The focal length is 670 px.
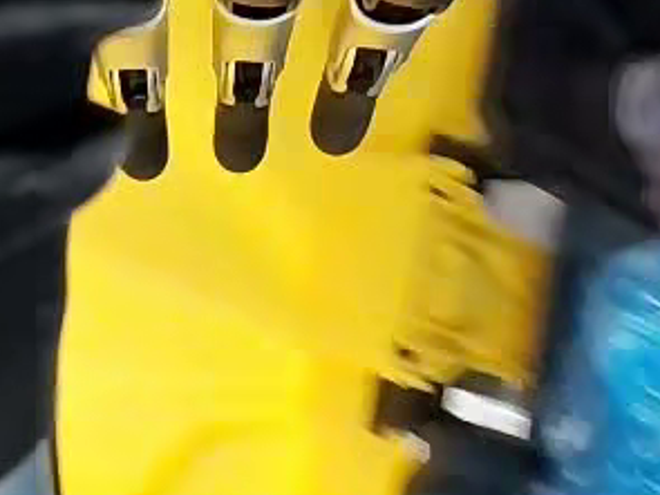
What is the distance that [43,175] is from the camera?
0.172 feet

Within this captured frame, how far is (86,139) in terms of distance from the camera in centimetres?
5.6

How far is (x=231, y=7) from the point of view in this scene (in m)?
0.133

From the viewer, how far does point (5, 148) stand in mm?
50

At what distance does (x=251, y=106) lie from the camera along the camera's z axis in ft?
0.539

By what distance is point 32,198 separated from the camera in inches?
2.08

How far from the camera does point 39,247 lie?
5.7cm

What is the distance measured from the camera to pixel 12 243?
0.053 metres

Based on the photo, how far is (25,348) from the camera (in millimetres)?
59
